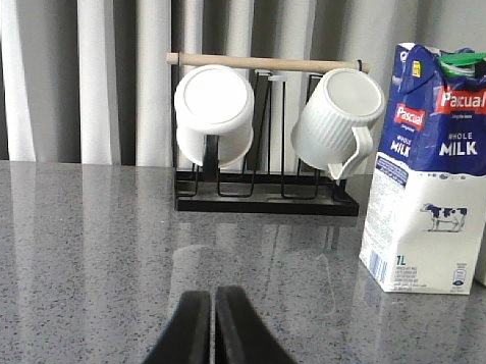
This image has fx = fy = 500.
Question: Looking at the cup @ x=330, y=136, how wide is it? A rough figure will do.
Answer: 0.08 meters

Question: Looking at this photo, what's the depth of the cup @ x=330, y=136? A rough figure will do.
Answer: 0.56 meters

